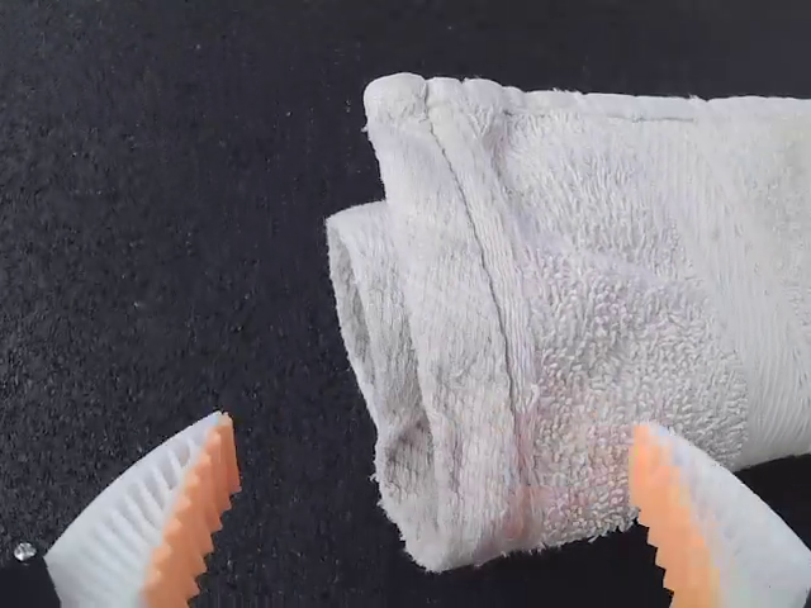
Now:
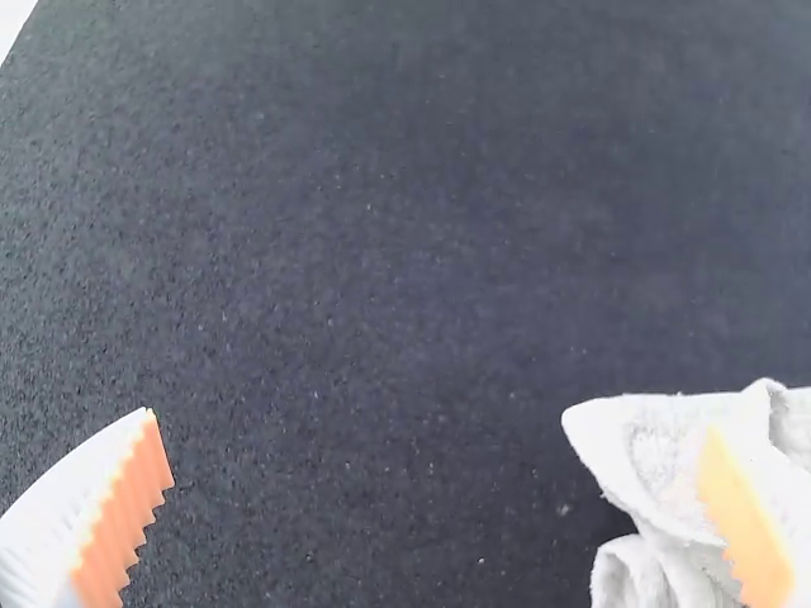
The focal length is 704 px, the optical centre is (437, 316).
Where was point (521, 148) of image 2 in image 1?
out of view
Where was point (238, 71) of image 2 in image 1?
out of view
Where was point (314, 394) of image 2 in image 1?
[198, 46]
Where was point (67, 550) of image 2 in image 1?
on the gripper
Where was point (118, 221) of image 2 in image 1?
out of view
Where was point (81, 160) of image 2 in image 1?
out of view
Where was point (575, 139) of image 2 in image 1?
out of view
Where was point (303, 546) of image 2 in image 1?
[181, 229]
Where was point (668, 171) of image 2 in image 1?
out of view
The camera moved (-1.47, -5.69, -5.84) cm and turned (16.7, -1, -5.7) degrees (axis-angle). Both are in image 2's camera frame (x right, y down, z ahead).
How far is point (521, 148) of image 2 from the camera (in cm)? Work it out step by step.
In image 1: out of view, so can't triangulate
Estimated depth ≈ 32.7 cm
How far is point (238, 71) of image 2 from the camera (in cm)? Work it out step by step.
In image 1: out of view, so can't triangulate
Estimated depth ≈ 33.0 cm
